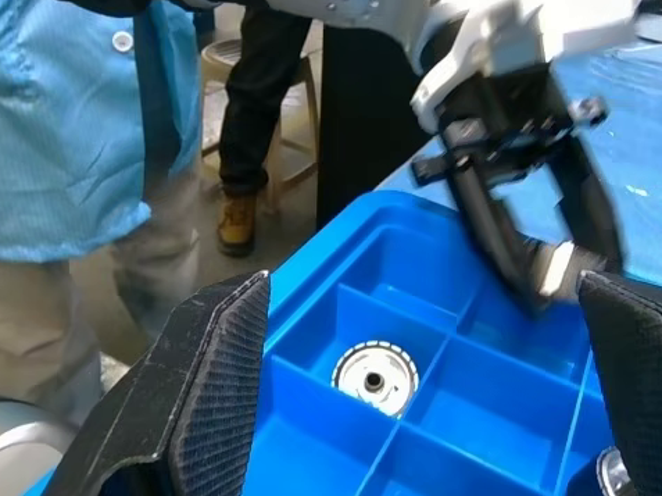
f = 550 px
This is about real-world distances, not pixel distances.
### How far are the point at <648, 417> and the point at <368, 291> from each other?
20.1 cm.

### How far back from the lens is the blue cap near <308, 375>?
Not visible.

